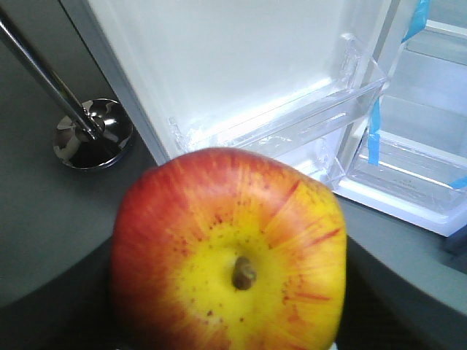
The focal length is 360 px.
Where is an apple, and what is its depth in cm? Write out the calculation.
Location: (229, 240)
Endpoints: (112, 249), (345, 249)
Size in pixels = 345 − 112 = 233 px
Actual size ≈ 6.0 cm
Depth = focal length × actual size / size in pixels = 360 × 6.0 / 233 = 9.3 cm
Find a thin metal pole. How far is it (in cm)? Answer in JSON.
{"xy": [15, 41], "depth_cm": 93.0}
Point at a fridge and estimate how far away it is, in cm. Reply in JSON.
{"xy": [268, 91], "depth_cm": 51.0}
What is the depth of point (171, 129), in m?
0.433
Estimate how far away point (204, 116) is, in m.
0.478
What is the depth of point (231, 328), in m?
0.084
